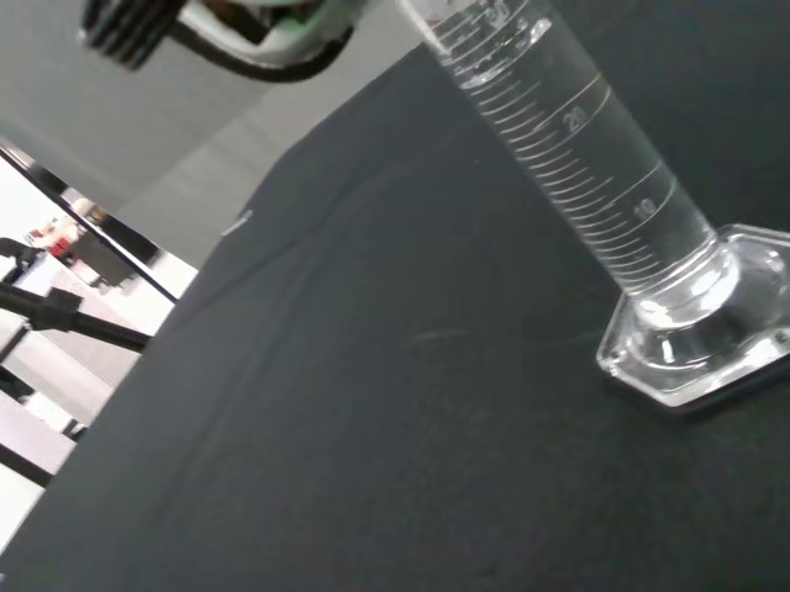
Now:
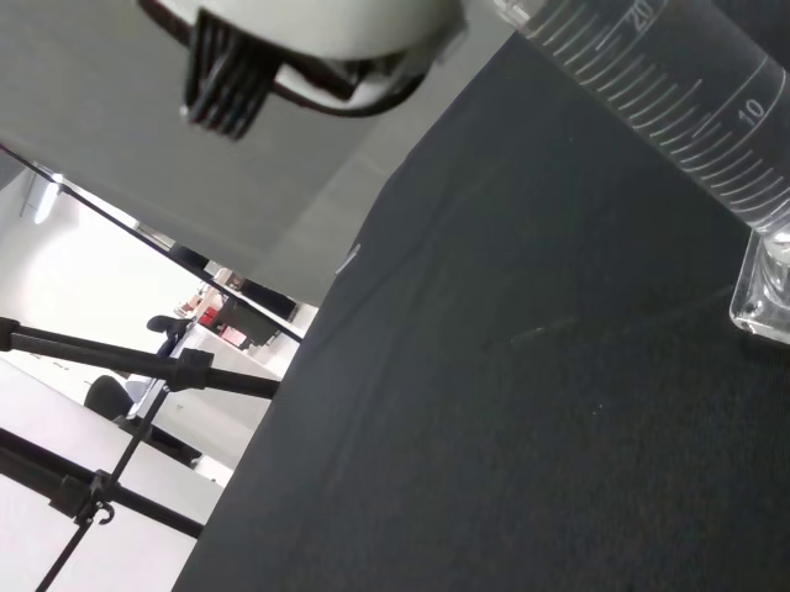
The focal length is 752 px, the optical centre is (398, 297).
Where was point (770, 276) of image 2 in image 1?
[634, 332]
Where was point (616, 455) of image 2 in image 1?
[488, 460]
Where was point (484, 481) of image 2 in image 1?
[365, 466]
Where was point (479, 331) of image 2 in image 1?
[372, 325]
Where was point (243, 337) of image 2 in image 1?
[95, 274]
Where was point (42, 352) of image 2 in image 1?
out of view
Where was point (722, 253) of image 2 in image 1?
[597, 300]
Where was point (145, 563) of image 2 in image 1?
out of view
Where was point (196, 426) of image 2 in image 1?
[34, 362]
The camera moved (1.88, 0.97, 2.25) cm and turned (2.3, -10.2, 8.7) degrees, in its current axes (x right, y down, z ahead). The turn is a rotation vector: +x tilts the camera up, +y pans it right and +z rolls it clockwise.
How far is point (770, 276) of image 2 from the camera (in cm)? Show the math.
Same point in image 1: (634, 332)
Lens distortion: small
With the camera's turn undone = (634, 332) rotated by (-2.3, 10.2, -8.7) degrees = (797, 316)
Shift in y = 316 - 276 = 40 px
Pixels from centre = 316 - 297 = 19 px
Depth = (focal length × move down - pixels from centre × move ahead) / shift = (752 × 0.97 - 19 × 2.25) / 40 = (729.44 - 42.75) / 40 = 686.69 / 40 = 17.2 cm
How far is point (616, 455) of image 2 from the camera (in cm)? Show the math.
Same point in image 1: (488, 460)
Lens distortion: small
With the camera's turn undone = (488, 460) rotated by (-2.3, 10.2, -8.7) degrees = (657, 473)
Shift in x = 657 - 616 = 41 px
Pixels from centre = 657 - 398 = 259 px
Depth = (focal length × move right - pixels from centre × move ahead) / shift = (752 × 1.88 - 259 × 2.25) / 41 = (1413.76 - 582.75) / 41 = 831.01 / 41 = 20.3 cm
